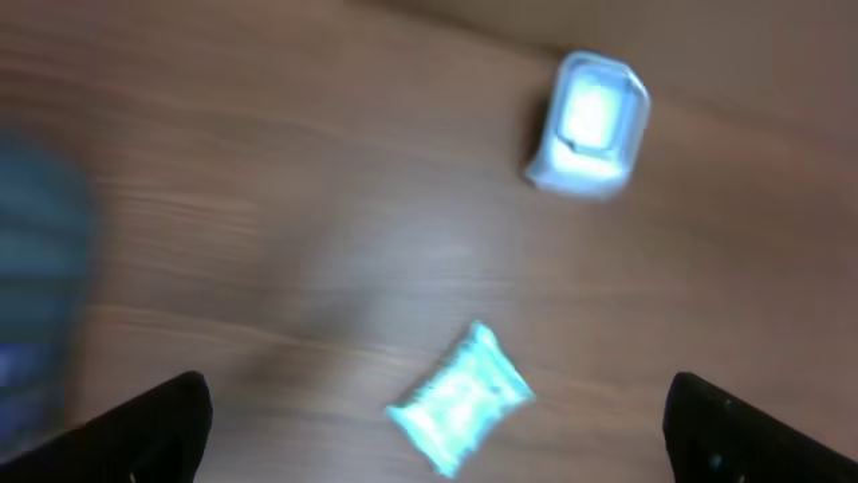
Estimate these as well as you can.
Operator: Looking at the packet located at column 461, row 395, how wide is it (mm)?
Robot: 84 mm
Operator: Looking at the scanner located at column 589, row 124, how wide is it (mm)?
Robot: 107 mm
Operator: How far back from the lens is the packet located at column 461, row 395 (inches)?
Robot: 17.2 in
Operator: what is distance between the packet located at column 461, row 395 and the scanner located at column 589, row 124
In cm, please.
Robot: 30.6 cm
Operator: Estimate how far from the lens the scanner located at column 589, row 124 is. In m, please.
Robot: 0.449 m
